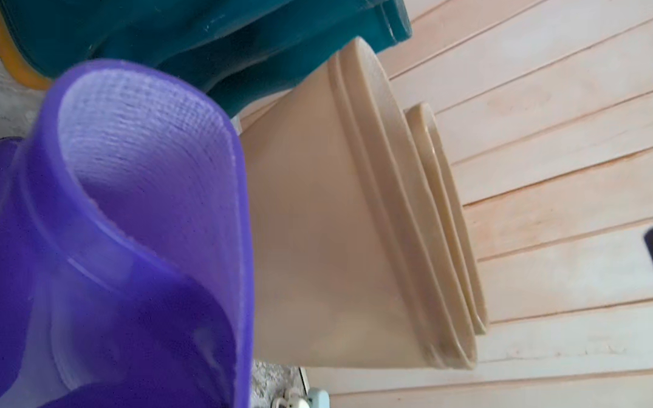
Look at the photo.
Prompt: How far does the spot at pixel column 422, row 143 sit from the spot at pixel column 587, row 75? Answer in meters. A rough figure will do. Answer in JSON.
Response: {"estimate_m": 0.32}

Prompt: How far does the spot at pixel column 411, row 169 sit from the spot at pixel column 387, row 6? Answer in meters. A rough figure will do. Answer in JSON.
Response: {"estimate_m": 0.20}

Prompt: How far does the spot at pixel column 511, row 55 sit from the spot at pixel column 85, row 23? Answer in meters. A rough figure will do. Answer in JSON.
Response: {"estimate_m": 0.47}

